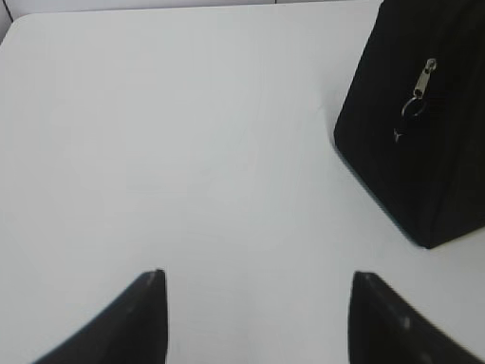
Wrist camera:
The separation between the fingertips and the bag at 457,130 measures 0.279 metres.
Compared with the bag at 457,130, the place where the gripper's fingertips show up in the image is lower.
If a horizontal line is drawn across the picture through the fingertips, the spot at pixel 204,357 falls below it.
